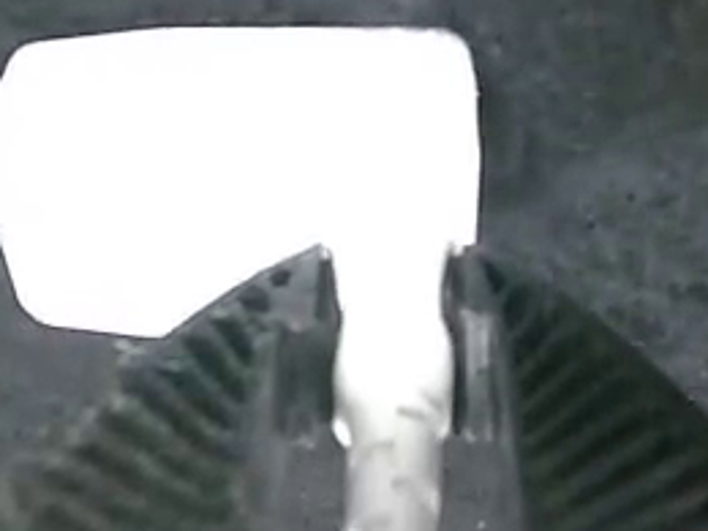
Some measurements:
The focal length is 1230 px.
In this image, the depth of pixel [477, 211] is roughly 14 centimetres.
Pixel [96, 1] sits 13 centimetres from the camera.
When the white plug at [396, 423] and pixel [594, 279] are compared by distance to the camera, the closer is the white plug at [396, 423].
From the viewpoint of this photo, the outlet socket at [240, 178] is 13 centimetres away.
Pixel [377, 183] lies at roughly 13 centimetres from the camera.
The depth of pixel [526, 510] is 10 centimetres.
